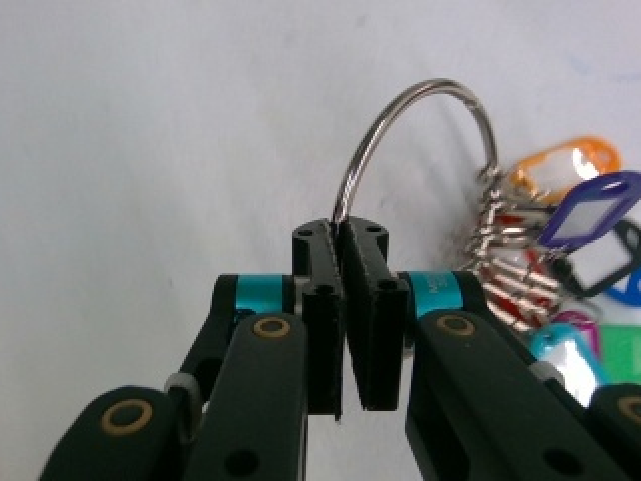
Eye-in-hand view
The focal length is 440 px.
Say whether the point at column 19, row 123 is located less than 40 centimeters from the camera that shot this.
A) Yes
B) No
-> A
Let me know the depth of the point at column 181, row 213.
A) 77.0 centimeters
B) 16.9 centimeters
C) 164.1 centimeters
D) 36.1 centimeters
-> B
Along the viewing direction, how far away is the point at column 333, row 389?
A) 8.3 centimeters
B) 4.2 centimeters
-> A
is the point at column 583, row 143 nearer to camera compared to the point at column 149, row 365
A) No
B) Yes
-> A
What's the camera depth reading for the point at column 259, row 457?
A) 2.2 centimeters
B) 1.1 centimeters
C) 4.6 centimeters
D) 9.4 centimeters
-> C
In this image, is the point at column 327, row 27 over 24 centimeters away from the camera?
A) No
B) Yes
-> A
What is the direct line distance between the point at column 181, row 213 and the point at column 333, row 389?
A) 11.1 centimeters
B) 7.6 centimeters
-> A
